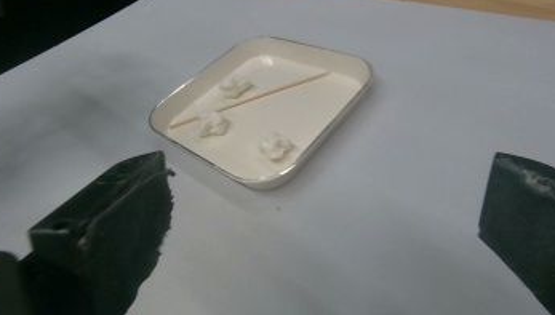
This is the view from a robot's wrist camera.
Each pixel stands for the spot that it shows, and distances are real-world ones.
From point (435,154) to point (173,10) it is 43 centimeters.
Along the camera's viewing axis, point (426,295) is 17 centimeters out.
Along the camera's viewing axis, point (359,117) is 27 centimeters out.
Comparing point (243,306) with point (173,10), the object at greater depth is point (173,10).
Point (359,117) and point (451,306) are 15 centimeters apart.
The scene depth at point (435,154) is 23 centimeters.
